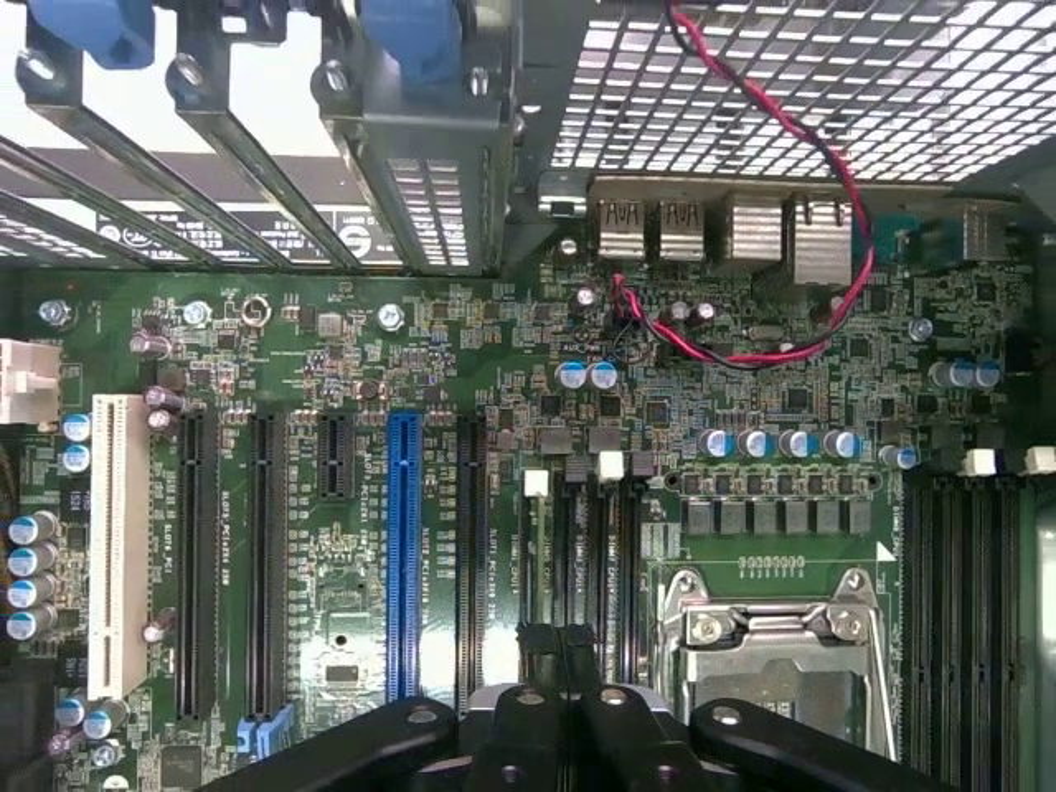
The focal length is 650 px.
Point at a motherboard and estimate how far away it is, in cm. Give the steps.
Location: (357, 477)
Edges: (53, 528), (906, 488)
Span in the image = √((906 - 53)² + (528 - 488)²) = 854 px
True span ≈ 26.9 cm
Distance from the camera = focal length × true span / span in the image = 650 × 26.9 / 854 = 20.5 cm
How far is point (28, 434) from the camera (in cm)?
19.3
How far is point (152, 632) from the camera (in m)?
0.185
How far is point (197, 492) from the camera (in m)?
0.189
